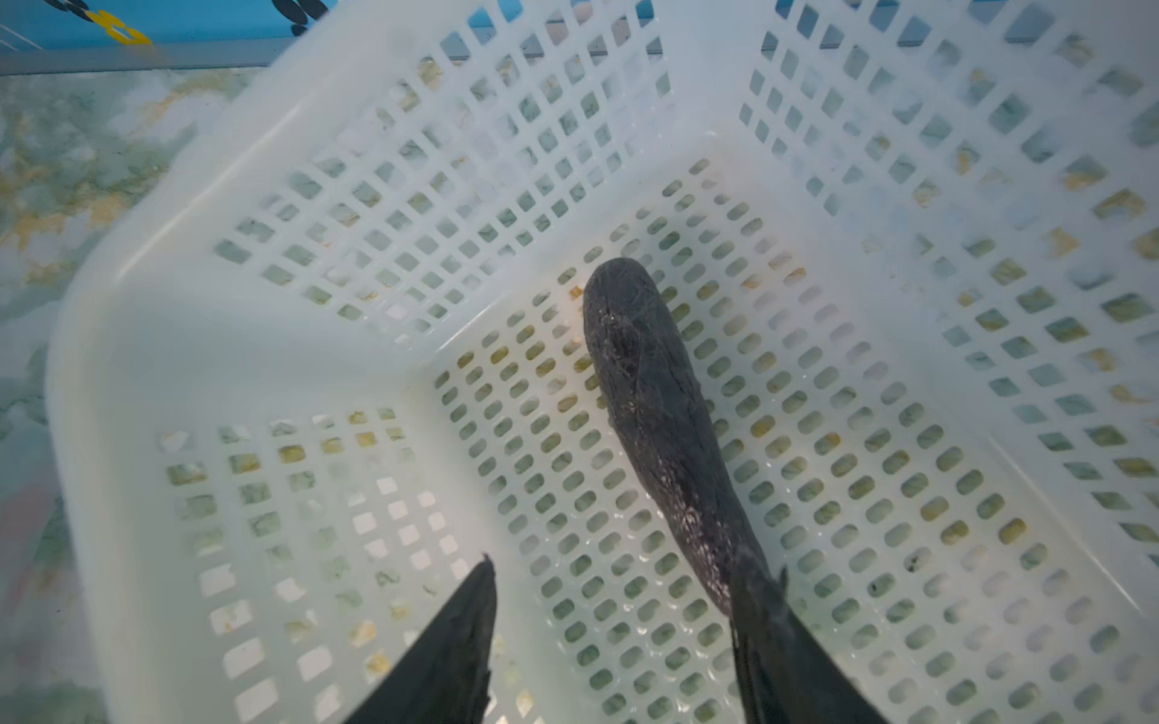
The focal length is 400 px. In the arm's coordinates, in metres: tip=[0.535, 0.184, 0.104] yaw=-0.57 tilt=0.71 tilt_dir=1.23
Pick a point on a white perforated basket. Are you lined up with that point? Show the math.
White perforated basket: pixel (189, 250)
Spot straight below the gripper: (639, 525)
Error right in the image ≈ -0.126 m
Error up in the image ≈ 0.082 m
Image right, in the arm's axes = (cos(yaw), sin(yaw)) = (cos(-0.57), sin(-0.57)) = (0.842, -0.540)
Image up, in the arm's axes = (-sin(yaw), cos(yaw)) = (0.540, 0.842)
Move = error right * image right + error up * image up = -0.126 * (0.842, -0.540) + 0.082 * (0.540, 0.842) = (-0.062, 0.137) m
Target = tip + move = (0.535, 0.184) + (-0.062, 0.137) = (0.473, 0.321) m
Distance to move = sqrt((-0.062)^2 + 0.137^2) = 0.150 m
Lined up (within 0.02 m)? 0.150 >= 0.02, so no
